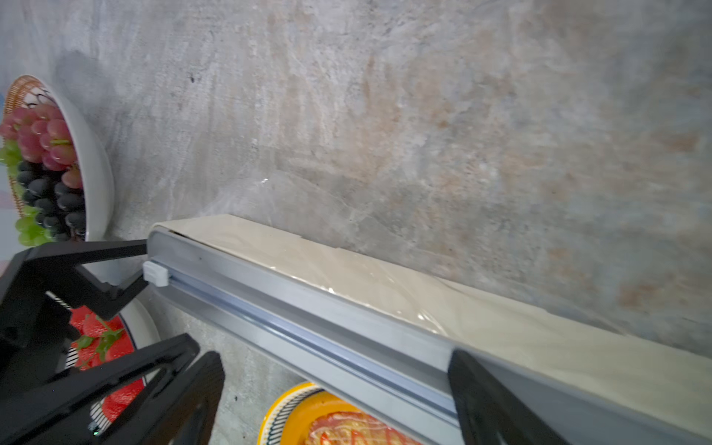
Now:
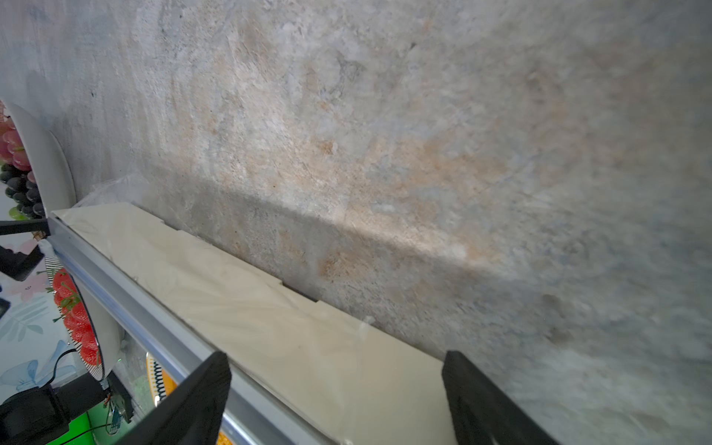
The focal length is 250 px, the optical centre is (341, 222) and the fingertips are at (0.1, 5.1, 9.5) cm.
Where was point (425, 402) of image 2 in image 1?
out of view
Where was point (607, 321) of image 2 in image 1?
out of view
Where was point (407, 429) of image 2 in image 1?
out of view
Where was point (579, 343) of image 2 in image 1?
out of view
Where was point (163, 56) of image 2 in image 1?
[362, 32]
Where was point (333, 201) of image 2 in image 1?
[674, 209]
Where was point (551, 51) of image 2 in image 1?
out of view
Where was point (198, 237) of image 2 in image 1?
[370, 257]
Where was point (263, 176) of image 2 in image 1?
[534, 179]
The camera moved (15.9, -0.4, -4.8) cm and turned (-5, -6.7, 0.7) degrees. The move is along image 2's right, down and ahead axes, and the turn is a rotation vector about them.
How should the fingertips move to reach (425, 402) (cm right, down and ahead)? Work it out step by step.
In image 1: out of view, so can't triangulate
Depth by eye ≈ 9.3 cm
Right of the camera ≈ 3.1 cm
Down from the camera ≈ 6.3 cm
From the fingertips = (right, down, depth) - fingertips = (3.1, 6.3, 9.3) - (0.1, 5.1, 9.5) = (3.0, 1.2, -0.2) cm
If I closed now, would that point be between the fingertips? maybe
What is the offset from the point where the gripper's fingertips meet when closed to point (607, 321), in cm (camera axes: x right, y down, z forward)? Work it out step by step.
In image 1: out of view, so can't triangulate
Depth by eye ≈ 8.7 cm
Right of the camera ≈ 9.3 cm
Down from the camera ≈ 3.2 cm
From the fingertips = (right, down, depth) - fingertips = (9.3, 3.2, 8.7) - (0.1, 5.1, 9.5) = (9.2, -1.9, -0.8) cm
If I closed now, would that point be between the fingertips? no
